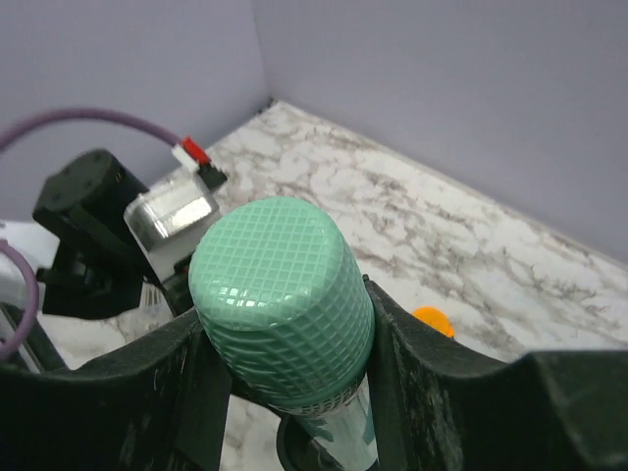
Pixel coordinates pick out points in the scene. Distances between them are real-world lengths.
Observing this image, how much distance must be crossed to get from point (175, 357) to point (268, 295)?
0.94 inches

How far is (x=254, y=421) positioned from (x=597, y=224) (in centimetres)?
61.8

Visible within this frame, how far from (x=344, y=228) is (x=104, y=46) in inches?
20.98

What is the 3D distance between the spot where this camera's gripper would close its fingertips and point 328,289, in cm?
6.8

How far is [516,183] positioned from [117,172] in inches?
25.48

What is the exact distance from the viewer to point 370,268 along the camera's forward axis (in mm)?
659

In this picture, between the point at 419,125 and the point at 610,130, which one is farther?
the point at 419,125

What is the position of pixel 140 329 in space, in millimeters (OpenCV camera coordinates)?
(-285, 148, 621)

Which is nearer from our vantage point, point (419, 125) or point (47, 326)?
point (47, 326)

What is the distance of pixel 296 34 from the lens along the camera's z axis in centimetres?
81.6

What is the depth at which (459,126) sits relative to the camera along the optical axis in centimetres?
68.8

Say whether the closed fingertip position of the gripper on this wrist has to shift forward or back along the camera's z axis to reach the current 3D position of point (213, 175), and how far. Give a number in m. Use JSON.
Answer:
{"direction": "forward", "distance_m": 0.074}

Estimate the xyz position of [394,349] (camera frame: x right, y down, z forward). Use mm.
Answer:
(18, 25, 87)

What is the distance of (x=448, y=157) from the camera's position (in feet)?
2.462

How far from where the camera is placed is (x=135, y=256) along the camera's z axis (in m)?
0.291

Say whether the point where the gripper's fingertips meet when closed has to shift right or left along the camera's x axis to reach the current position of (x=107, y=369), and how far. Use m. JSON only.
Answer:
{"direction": "left", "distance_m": 0.031}

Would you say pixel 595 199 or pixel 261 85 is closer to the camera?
pixel 595 199

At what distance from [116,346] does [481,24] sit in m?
0.740

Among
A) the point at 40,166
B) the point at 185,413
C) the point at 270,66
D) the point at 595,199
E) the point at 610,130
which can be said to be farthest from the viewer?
the point at 270,66

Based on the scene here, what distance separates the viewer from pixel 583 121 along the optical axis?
54.0cm

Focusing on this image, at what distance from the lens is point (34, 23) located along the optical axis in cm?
58.3

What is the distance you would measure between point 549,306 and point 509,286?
6.3cm

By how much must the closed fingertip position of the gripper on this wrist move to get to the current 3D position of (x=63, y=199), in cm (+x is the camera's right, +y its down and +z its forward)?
(-16.5, -4.5, 10.8)

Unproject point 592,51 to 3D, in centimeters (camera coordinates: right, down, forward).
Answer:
(35.0, -23.6, 48.3)

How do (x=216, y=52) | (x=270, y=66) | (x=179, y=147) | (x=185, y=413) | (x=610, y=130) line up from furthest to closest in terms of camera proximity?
(x=270, y=66) > (x=216, y=52) > (x=610, y=130) > (x=179, y=147) > (x=185, y=413)

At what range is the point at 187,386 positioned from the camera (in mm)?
81

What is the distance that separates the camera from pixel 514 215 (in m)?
0.704
